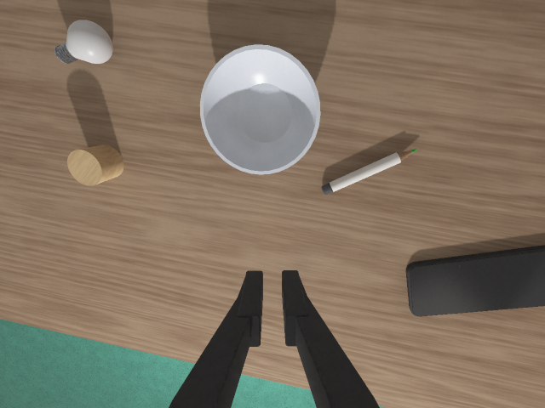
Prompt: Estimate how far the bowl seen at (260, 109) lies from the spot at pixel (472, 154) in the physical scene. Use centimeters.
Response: around 19.1 centimetres

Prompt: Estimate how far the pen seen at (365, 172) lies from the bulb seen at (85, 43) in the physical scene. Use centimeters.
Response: around 25.6 centimetres

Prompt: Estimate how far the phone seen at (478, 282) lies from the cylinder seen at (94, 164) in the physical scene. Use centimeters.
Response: around 39.7 centimetres

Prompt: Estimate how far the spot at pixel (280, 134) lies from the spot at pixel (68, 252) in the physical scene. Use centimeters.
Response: around 31.5 centimetres

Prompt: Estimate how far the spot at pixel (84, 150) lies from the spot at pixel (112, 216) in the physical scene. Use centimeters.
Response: around 8.9 centimetres

